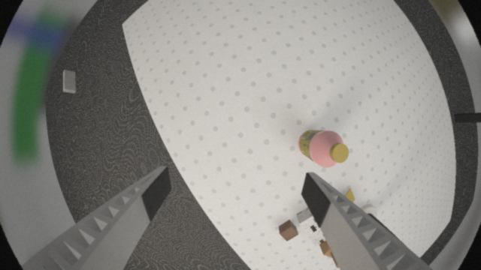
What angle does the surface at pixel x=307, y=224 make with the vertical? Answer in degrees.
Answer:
89
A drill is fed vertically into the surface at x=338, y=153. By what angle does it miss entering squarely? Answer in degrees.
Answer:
0
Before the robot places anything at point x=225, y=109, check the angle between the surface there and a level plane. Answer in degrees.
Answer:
0
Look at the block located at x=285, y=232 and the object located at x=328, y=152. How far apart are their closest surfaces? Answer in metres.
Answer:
0.184
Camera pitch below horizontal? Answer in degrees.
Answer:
82
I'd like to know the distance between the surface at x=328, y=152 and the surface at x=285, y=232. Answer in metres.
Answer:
0.259
